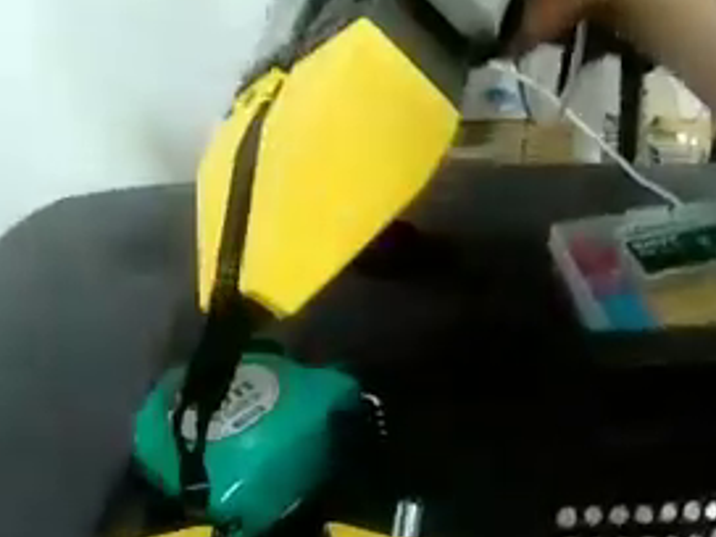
Operator: quick q: the spot at (14,288) farther from cam than the green tape measure at pixel (248,435)? Write 1 for yes and 0 for no.
Robot: 1
Operator: Give me the difference in range between the spot at (114,369) and the spot at (430,419), the first being farther. Report lengths in mm. Use a full sentence.
Robot: The depth gap between the spot at (430,419) and the farther spot at (114,369) is 51 mm.
Operator: The spot at (80,525) vs the spot at (132,101): is the first one farther from the camera? Write 1 for yes and 0 for no.
Robot: 0
